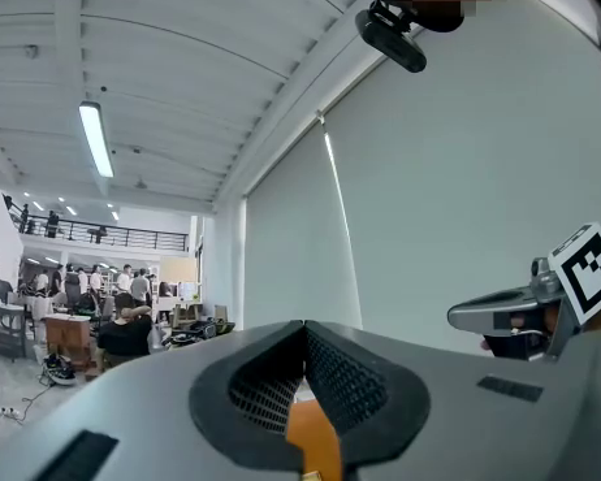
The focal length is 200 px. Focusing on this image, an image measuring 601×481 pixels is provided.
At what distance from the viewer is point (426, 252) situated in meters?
0.85

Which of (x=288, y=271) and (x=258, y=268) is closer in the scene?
(x=288, y=271)

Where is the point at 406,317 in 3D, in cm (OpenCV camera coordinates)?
(53.3, 40.1, 91.1)

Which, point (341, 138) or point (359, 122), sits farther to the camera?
point (341, 138)

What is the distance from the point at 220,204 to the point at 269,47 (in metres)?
2.46

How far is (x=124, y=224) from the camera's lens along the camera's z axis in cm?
388.6

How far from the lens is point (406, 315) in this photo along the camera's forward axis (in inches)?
35.88

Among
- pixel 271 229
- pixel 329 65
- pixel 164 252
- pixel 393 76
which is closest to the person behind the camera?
pixel 393 76

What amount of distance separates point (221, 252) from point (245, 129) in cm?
177.8

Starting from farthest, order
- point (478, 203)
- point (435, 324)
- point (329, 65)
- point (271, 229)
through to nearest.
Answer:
point (271, 229) → point (329, 65) → point (435, 324) → point (478, 203)

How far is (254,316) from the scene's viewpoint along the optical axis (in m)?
2.24

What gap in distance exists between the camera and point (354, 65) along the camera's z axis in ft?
3.48

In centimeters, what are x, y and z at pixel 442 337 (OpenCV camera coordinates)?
(64.8, 45.9, 75.5)

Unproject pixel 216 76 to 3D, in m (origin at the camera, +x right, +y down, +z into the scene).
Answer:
(-0.706, -1.352, 1.242)

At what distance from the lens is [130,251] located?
3940 millimetres

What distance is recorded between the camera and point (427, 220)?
851mm

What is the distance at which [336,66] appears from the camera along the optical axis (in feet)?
3.67

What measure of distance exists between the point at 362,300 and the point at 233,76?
1.97 m

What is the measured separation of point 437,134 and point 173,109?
2163 mm

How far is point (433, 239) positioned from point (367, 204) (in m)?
0.44

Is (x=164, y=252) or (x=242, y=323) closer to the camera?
(x=242, y=323)

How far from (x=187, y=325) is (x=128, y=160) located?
2.21m

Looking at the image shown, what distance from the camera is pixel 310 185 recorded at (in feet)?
5.17
